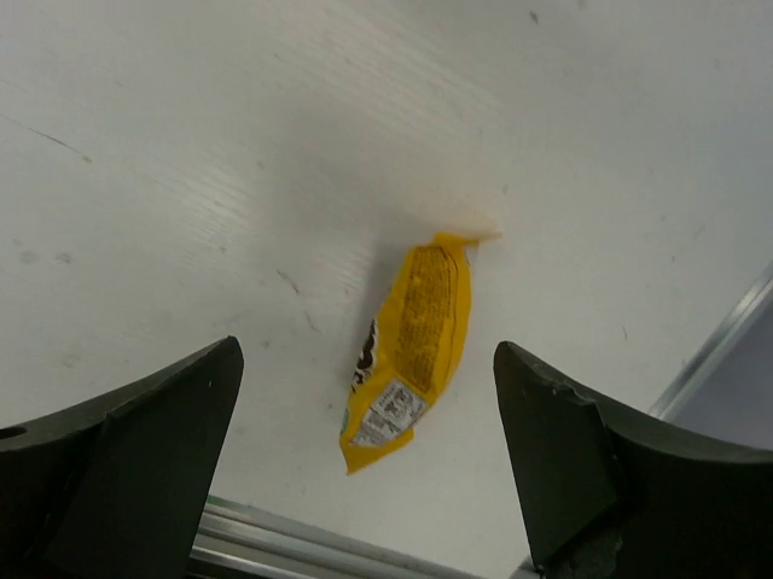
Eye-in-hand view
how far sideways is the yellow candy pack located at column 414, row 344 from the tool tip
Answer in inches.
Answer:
Right: 0.7 inches.
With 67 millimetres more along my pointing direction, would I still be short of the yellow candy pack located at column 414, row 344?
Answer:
No.
